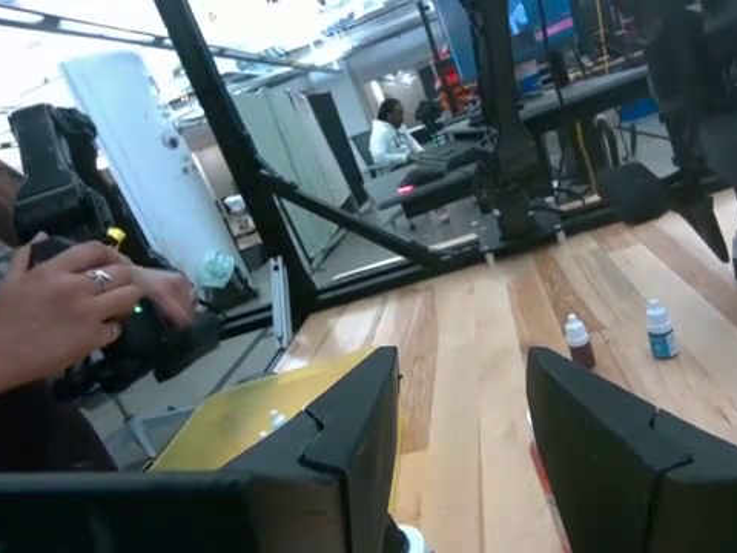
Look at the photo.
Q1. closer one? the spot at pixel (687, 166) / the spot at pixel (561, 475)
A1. spot at pixel (561, 475)

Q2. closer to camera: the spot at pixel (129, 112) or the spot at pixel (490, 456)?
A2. spot at pixel (490, 456)

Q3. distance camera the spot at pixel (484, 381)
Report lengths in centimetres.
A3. 45.0

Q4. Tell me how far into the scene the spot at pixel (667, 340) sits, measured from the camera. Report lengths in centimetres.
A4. 37.4

